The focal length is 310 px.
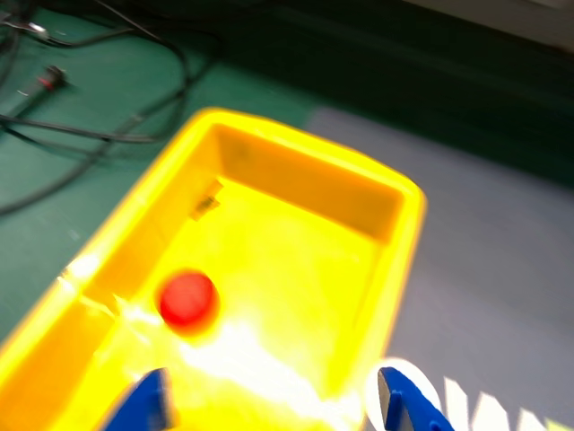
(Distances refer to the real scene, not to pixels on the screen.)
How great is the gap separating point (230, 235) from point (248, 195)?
0.105ft

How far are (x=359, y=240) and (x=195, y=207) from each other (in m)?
0.108

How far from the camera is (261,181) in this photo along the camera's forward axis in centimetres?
20.5

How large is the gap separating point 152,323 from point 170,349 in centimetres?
1.8

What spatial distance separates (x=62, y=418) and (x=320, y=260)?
15.3cm

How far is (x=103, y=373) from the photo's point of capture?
0.517 ft

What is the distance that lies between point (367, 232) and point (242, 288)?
0.085 metres

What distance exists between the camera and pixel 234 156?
197 mm

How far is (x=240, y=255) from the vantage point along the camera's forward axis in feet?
0.629

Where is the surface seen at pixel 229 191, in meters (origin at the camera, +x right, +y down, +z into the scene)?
(-0.039, -0.019, 0.214)

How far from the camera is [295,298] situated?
0.180 m

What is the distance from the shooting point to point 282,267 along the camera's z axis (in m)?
0.189

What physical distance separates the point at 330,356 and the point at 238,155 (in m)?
0.128

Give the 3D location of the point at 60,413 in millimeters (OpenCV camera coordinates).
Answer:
(-108, 93, 147)

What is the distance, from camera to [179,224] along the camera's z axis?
0.192m

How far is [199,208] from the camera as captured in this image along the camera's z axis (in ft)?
0.677

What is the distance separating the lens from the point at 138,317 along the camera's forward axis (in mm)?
171

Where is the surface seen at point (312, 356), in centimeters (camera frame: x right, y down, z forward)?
(1.4, 7.2, 16.5)
